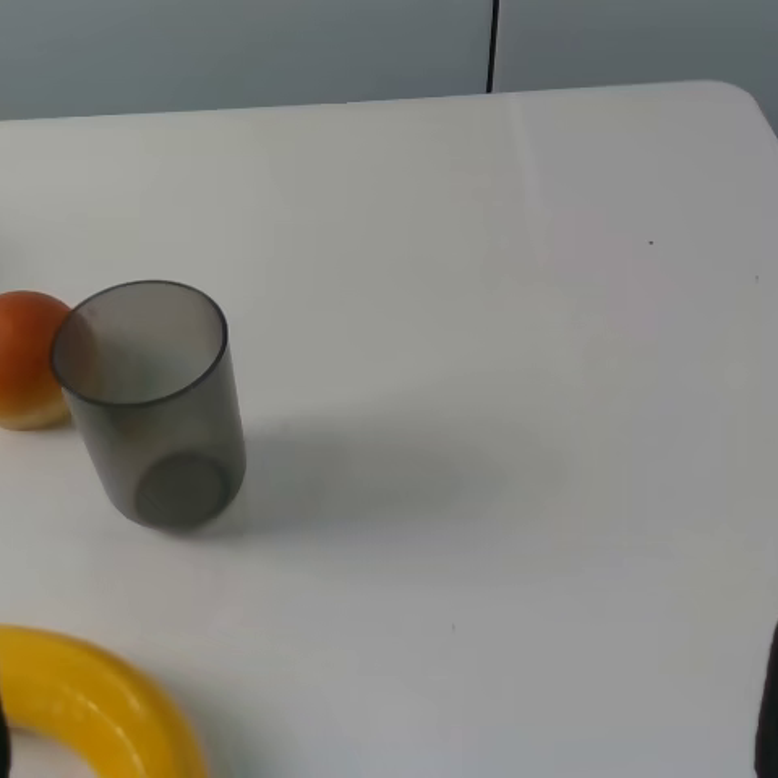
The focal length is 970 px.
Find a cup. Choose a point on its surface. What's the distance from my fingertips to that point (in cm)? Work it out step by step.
Where the fingertips would meet: pixel (380, 646), depth: about 12.0 cm
Cup: pixel (153, 407), depth: about 36.7 cm
Ahead = object depth - fingertip depth = 36.7 - 12.0 = 24.7 cm
Right of the fingertips: about -7.6 cm
Down from the fingertips: about -2.6 cm
Total distance = sqrt(ahead^2 + right^2 + down^2) = sqrt(24.7^2 + (-7.6)^2 + (-2.6)^2) = 26.0 cm
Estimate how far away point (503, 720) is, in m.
0.380
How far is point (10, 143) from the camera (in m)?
0.639
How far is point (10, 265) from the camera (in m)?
0.562
